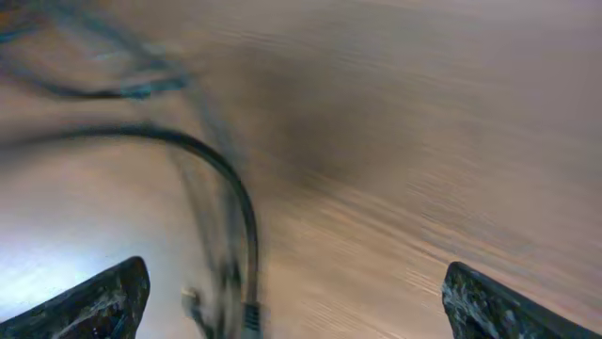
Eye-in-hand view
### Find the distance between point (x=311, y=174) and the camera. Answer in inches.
12.2

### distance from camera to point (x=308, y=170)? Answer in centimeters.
31.2

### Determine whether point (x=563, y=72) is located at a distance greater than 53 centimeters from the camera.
No

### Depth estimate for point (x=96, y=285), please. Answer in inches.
2.9

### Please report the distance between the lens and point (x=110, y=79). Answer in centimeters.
43.7

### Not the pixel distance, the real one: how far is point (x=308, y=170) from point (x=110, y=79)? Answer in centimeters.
33.5

